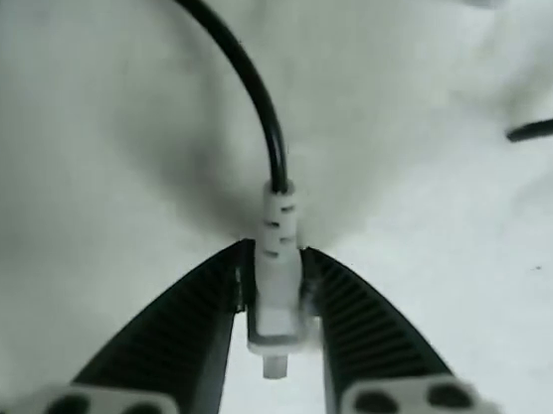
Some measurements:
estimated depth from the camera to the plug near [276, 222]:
10.5 centimetres
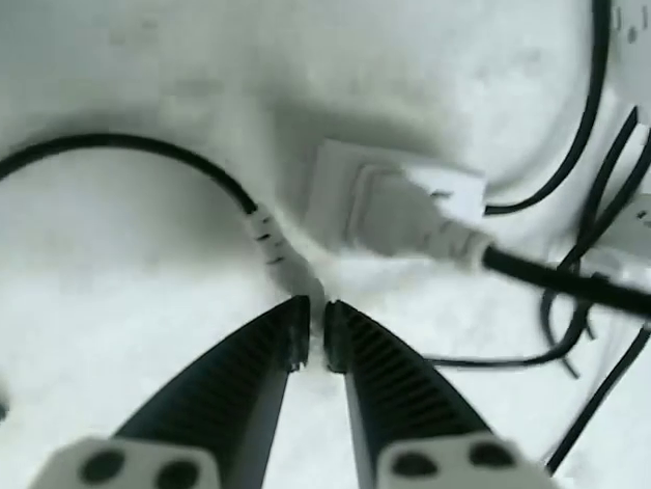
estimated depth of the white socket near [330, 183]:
12.8 centimetres
